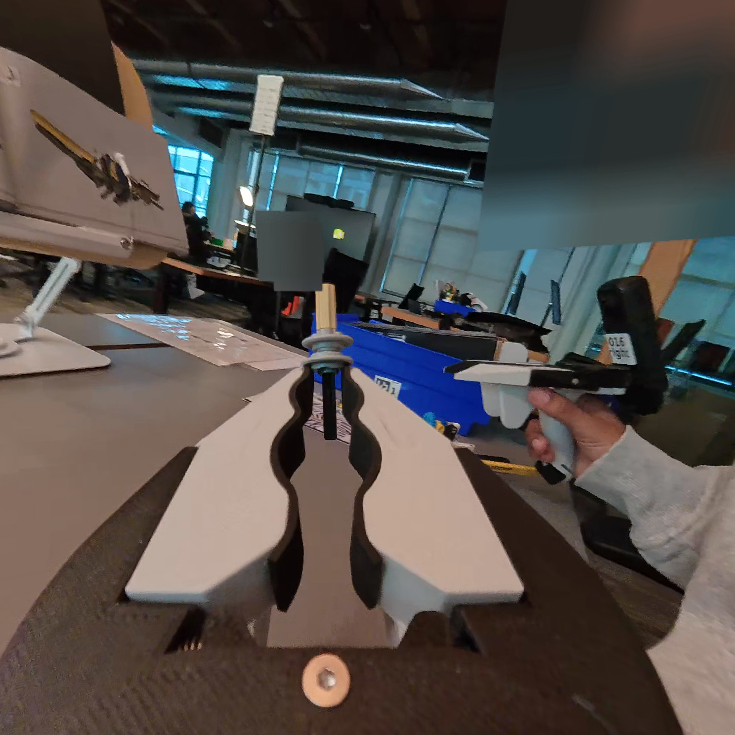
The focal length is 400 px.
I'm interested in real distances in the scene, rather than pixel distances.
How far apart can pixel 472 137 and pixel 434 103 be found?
26.30 inches

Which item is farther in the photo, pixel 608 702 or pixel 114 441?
pixel 114 441

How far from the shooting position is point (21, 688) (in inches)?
1.74

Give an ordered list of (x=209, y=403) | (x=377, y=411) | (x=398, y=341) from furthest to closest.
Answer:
1. (x=398, y=341)
2. (x=209, y=403)
3. (x=377, y=411)

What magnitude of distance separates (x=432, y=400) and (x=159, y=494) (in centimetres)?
52.3

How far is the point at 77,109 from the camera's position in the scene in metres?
0.377

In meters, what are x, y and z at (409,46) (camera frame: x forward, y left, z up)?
(4.431, -0.387, 3.148)

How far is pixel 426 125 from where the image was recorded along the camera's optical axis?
17.345ft

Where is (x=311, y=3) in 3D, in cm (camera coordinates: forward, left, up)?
(415.2, 55.8, 338.4)

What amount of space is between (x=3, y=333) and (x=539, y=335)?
173.3cm

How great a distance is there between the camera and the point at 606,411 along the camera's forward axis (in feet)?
1.264

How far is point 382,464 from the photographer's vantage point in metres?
0.089

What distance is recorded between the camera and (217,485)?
7.9 centimetres

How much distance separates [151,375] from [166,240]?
156 millimetres

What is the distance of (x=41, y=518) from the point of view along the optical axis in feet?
0.651

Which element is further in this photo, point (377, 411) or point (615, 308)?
point (615, 308)

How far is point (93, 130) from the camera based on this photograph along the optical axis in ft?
1.282

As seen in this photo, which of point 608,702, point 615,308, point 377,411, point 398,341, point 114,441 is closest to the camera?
point 608,702

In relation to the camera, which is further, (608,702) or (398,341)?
(398,341)

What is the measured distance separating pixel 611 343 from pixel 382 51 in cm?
531.6

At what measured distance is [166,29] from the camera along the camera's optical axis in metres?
5.161

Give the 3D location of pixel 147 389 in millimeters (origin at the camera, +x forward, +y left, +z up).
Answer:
(413, 240, -27)

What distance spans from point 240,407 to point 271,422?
1.200 feet
